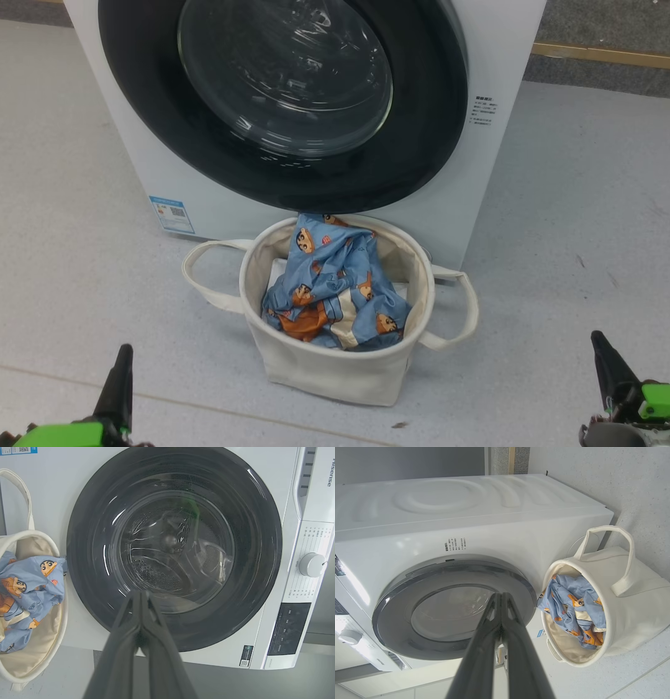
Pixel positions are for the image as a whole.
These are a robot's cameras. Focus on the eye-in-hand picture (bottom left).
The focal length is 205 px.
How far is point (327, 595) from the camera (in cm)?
118.3
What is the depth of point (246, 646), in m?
0.595
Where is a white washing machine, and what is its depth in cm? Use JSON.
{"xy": [55, 482], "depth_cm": 52.2}
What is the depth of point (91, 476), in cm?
50.6
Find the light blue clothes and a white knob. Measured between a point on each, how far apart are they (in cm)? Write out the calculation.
Light blue clothes: pixel (26, 590), depth ~ 42.4 cm
White knob: pixel (311, 564), depth ~ 52.6 cm
Offset across the image ~ 69.0 cm
Depth offset = 52.6 - 42.4 = 10.2 cm
Total distance = sqrt(offset across the image**2 + depth offset**2) = sqrt(69.0**2 + 10.2**2) = 69.7 cm
